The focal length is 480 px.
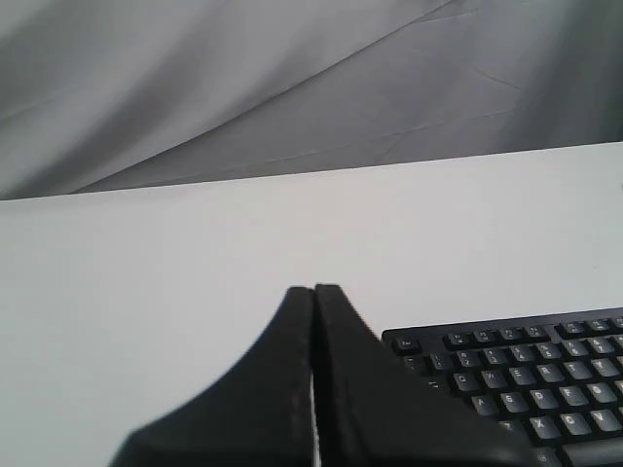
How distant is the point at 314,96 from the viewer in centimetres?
94.1

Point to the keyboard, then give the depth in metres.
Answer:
[526,374], 0.325 metres

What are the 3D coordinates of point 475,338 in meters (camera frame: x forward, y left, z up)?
(0.349, -0.120, -0.091)

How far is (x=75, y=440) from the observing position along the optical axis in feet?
1.04

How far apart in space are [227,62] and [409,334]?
0.66 metres

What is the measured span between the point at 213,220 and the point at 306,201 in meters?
0.11

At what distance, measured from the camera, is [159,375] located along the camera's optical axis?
1.185 feet

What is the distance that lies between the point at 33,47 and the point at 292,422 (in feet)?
2.82

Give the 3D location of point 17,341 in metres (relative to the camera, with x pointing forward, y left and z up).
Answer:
(0.398, 0.241, -0.106)

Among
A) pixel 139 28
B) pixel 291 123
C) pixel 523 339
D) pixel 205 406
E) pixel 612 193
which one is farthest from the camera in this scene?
pixel 291 123

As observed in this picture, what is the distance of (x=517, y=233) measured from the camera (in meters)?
0.50

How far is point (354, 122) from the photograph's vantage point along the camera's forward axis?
99.1 cm

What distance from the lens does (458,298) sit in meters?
0.42

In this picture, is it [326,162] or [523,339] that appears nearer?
[523,339]

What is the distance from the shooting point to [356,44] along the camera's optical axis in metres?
0.90

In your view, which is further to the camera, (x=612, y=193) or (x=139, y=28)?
(x=139, y=28)

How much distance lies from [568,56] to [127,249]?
0.93m

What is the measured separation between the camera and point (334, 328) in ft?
0.31
